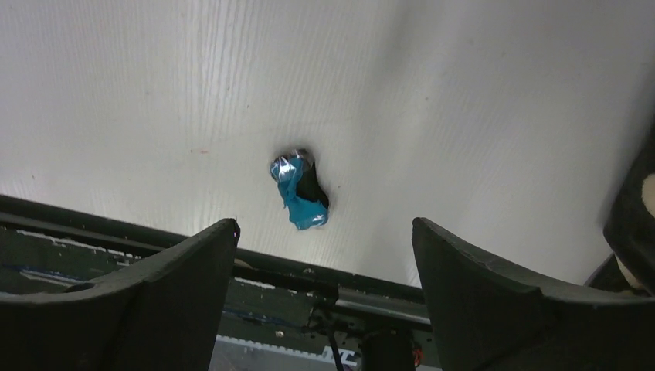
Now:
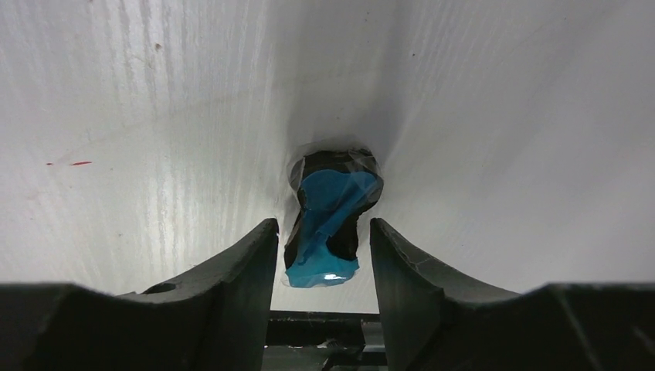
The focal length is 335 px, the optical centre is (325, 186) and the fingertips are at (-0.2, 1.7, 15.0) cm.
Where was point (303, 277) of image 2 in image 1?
[300, 221]
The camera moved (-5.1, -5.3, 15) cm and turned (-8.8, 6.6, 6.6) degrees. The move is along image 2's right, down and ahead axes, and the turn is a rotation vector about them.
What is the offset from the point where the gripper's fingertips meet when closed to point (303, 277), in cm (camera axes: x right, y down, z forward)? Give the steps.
Same point in image 1: (300, 221)
Lens distortion: small
Without the rotation = (300, 221) rotated by (8.8, -6.6, -6.6) degrees = (262, 175)
Disparity in y = 175 - 277 = -102 px
Pixels from centre = 175 - 186 = -11 px
Depth = (focal length * move down - pixels from centre * move ahead) / disparity = (335 * (-5.3) - (-11) * 15) / (-102) = (-1775.5 - (-165)) / (-102) = -1610.5 / (-102) = 15.8 cm
Right of the camera = (x - centre x) * depth / focal length = (303 - 325) * 15.8 / 335 = -1.0 cm
Down from the camera = (y - centre y) * depth / focal length = (277 - 186) * 15.8 / 335 = 4.3 cm
From the fingertips = (right, down, depth) - fingertips = (-1.0, 4.3, 15.8) - (-0.2, 1.7, 15.0) = (-0.8, 2.6, 0.8) cm
Would the fingertips close on that exact spot? no
